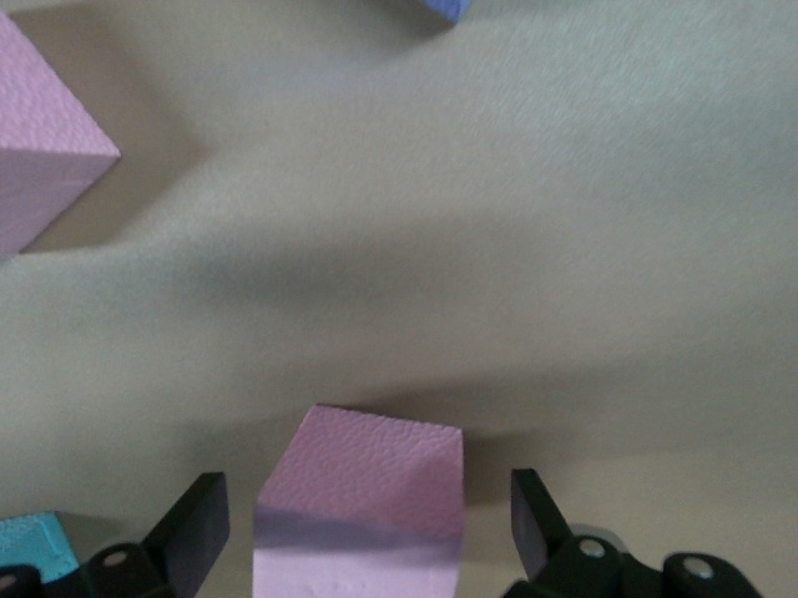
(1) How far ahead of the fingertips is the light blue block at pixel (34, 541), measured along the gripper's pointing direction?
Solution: Close to 1.5 in.
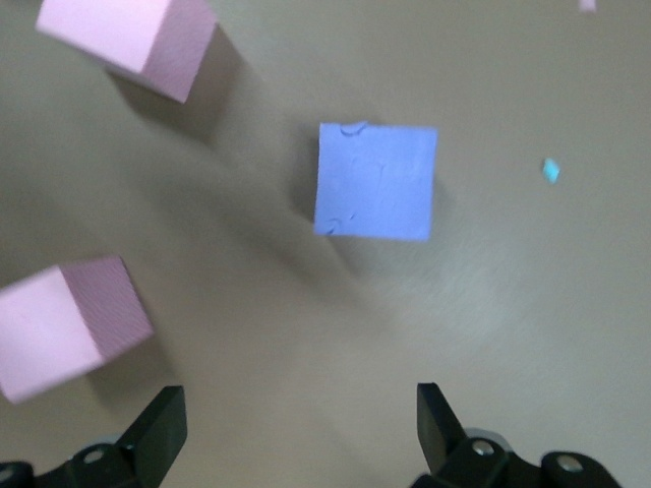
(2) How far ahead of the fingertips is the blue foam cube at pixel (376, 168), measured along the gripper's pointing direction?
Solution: Close to 2.2 in.
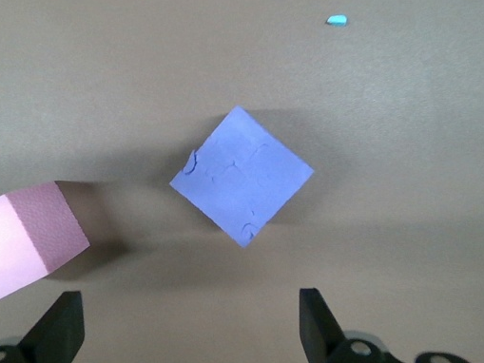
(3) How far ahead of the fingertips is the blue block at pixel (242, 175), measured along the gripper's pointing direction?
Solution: Close to 2.2 in.
